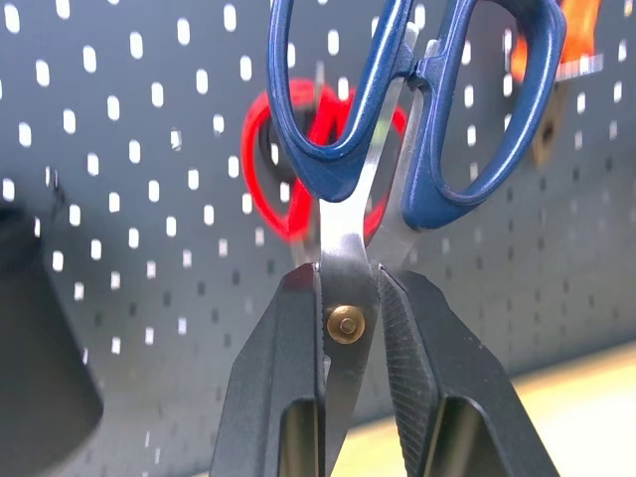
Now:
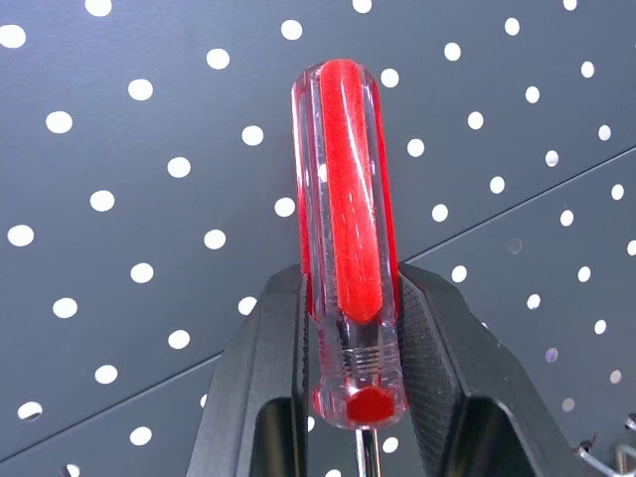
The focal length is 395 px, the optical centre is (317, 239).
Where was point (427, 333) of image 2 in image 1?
on the gripper
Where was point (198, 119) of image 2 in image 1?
out of view
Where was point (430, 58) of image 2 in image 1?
out of view
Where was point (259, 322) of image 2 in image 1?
on the gripper
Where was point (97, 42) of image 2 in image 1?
out of view
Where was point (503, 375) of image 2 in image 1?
on the gripper
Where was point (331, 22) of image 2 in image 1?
out of view
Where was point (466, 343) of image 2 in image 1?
on the gripper
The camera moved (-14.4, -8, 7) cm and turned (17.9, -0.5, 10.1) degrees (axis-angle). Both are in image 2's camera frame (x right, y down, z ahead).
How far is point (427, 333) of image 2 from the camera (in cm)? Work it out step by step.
In image 1: it moves with the camera, so can't triangulate
Estimated depth ≈ 7.1 cm
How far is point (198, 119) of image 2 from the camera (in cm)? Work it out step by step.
In image 1: out of view, so can't triangulate
Estimated depth ≈ 12.5 cm
